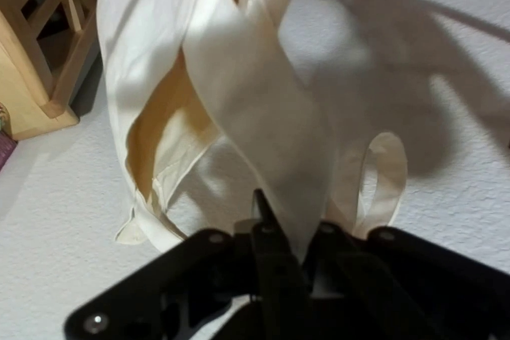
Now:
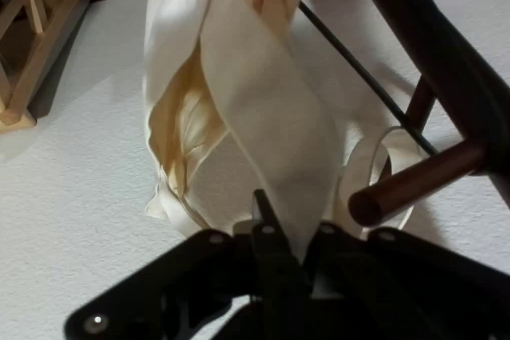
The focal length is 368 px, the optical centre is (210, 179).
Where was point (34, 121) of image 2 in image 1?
[77, 119]
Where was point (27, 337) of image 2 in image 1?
hidden
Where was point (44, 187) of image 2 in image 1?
[91, 180]
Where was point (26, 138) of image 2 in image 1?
[70, 135]
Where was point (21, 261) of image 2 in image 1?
[72, 255]
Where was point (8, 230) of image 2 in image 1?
[57, 225]
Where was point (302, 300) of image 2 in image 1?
on the gripper
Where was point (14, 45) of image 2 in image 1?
[54, 44]
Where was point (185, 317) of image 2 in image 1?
on the gripper
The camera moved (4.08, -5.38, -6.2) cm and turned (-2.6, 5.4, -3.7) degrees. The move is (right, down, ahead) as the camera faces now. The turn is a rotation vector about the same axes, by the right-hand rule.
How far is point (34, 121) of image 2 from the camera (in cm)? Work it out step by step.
In image 1: (77, 119)
Lens distortion: small
With the camera's turn undone = (77, 119) rotated by (2.6, -5.4, 3.7) degrees = (40, 89)
Disparity in y = 89 − 121 = -32 px
Pixels from centre = 89 − 179 = -90 px
Depth = (focal length × move down − pixels from centre × move ahead) / disparity = (368 × (-5.38) − (-90) × (-6.2)) / (-32) = (-1979.84 − 558) / (-32) = -2537.84 / (-32) = 79.3 cm
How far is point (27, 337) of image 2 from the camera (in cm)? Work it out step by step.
In image 1: hidden, so can't triangulate
Depth ≈ 46.2 cm
